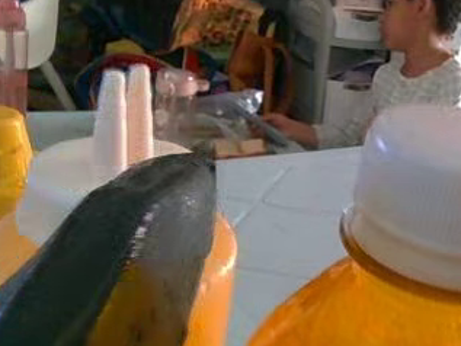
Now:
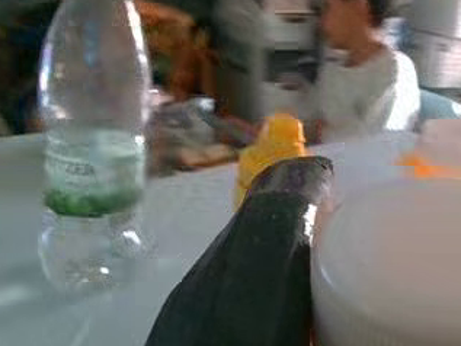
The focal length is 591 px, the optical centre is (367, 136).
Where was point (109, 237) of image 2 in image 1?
out of view
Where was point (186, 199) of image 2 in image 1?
hidden
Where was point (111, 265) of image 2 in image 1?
out of view
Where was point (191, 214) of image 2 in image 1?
hidden
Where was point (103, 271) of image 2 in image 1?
out of view
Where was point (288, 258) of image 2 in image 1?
on the gripper
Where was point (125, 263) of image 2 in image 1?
out of view
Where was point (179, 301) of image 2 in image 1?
on the gripper
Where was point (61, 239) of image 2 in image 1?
out of view
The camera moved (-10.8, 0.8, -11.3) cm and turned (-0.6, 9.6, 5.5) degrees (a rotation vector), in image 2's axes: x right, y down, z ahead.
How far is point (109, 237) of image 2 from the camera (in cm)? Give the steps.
Same point in image 1: out of view, so can't triangulate
Depth by eye ~ 37.3 cm
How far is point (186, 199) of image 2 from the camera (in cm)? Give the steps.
Same point in image 1: hidden, so can't triangulate
Depth by eye ~ 51.0 cm
